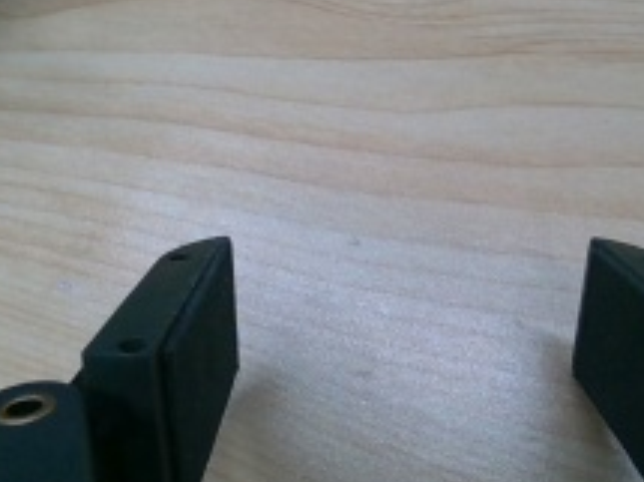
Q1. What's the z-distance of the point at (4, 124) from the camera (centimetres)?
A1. 15.3 centimetres

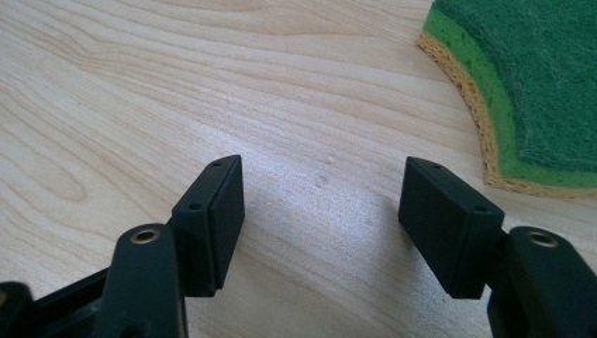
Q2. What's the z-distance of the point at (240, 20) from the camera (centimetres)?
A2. 16.2 centimetres

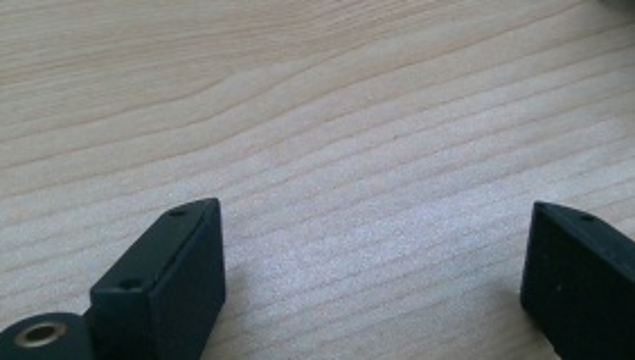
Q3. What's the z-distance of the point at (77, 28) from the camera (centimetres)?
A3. 15.3 centimetres

